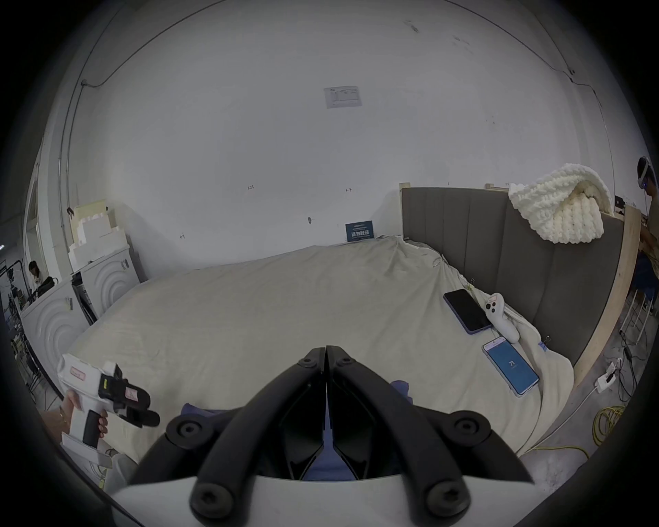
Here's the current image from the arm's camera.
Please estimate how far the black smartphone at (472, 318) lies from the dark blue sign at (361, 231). approx. 94.5 cm
